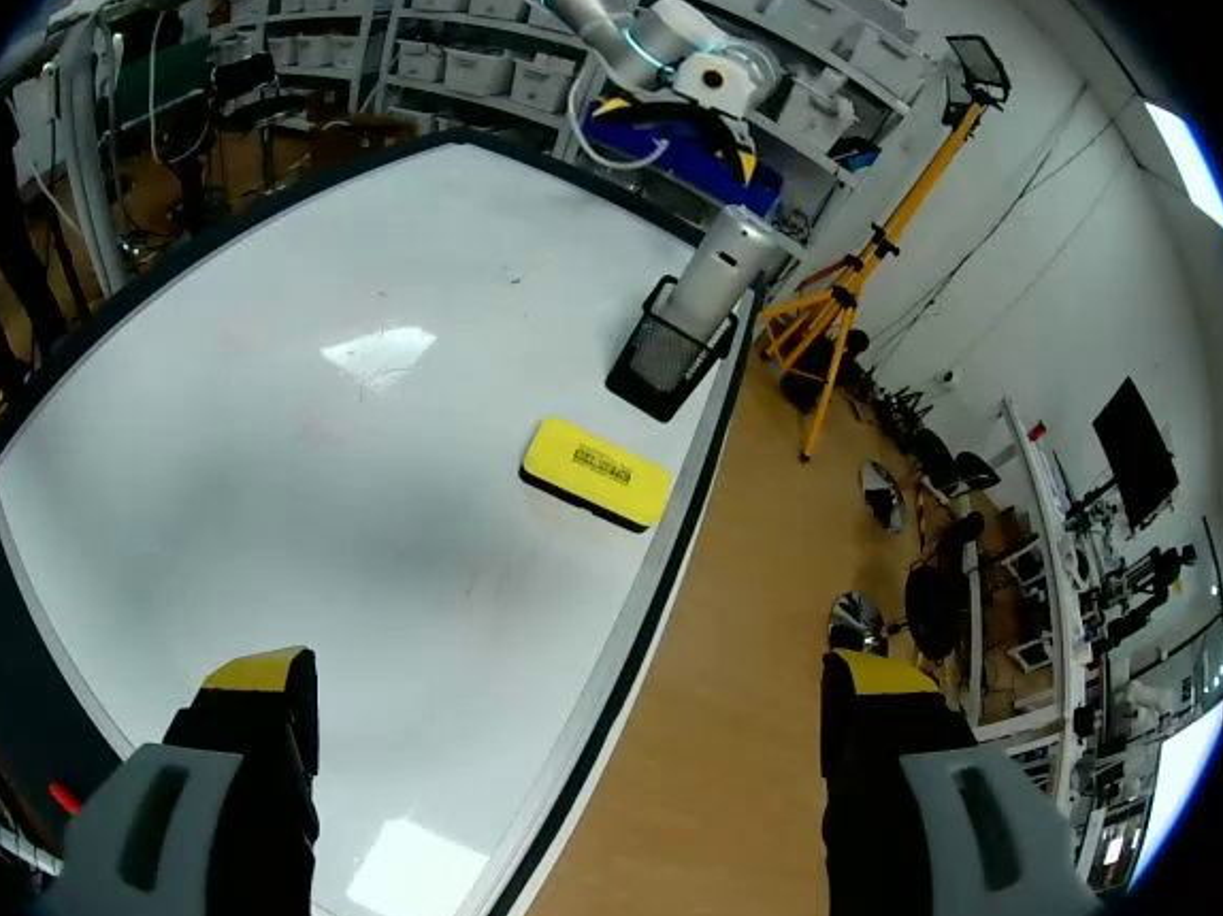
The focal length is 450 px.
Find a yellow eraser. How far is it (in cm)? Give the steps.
Pixel: (569, 463)
Edge pixels: (532, 445), (663, 507)
Size in the image = sqrt((663 - 532)**2 + (507 - 445)**2) = 145 px
Real size ~ 10.8 cm
Depth = focal length * real size / size in the image = 450 * 10.8 / 145 = 33.5 cm
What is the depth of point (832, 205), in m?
1.594
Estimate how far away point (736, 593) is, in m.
1.274
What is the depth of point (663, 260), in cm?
59.0
